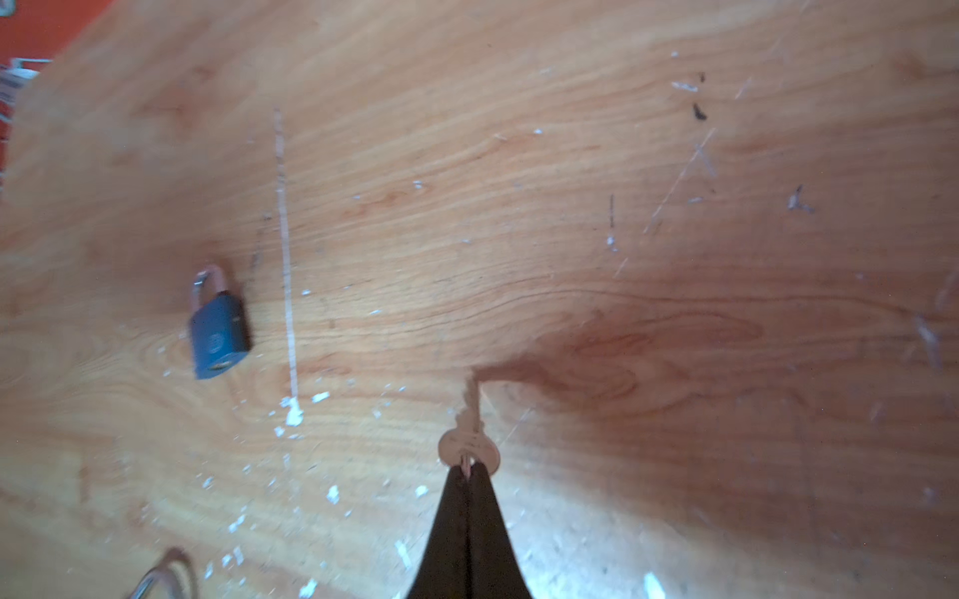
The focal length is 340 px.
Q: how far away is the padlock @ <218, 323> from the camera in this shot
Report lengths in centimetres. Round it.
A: The padlock @ <218, 323> sits about 19 cm away.
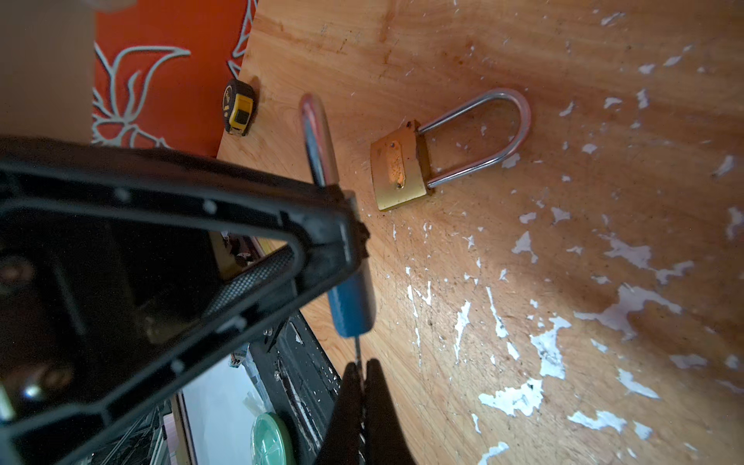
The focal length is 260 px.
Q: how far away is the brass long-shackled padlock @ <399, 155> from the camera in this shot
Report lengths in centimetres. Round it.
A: The brass long-shackled padlock @ <399, 155> sits about 20 cm away.
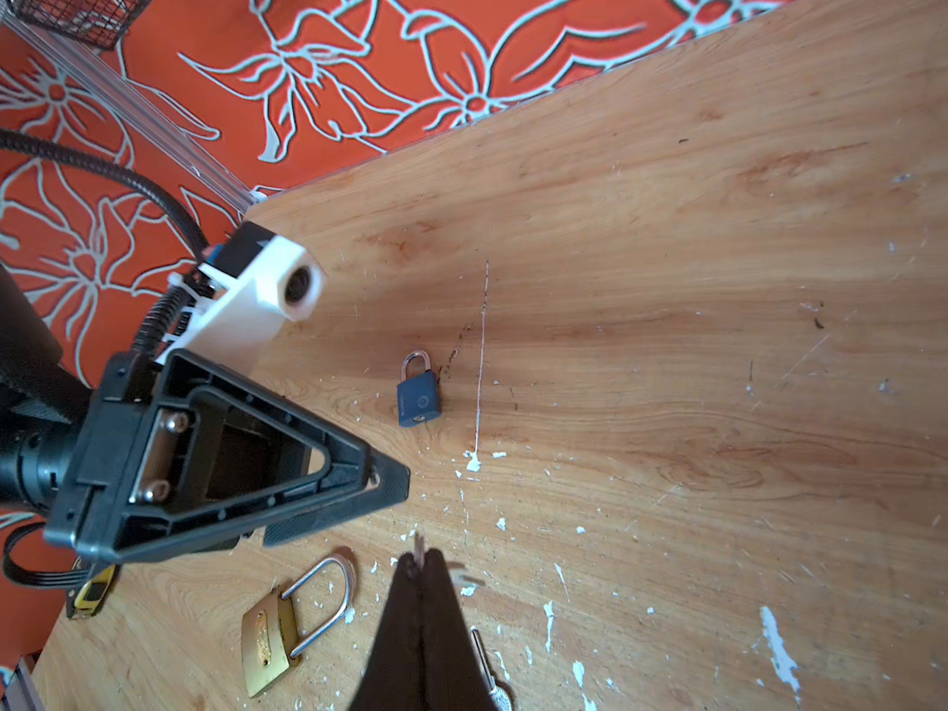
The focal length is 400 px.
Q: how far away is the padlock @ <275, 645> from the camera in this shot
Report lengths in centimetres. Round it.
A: The padlock @ <275, 645> sits about 31 cm away.
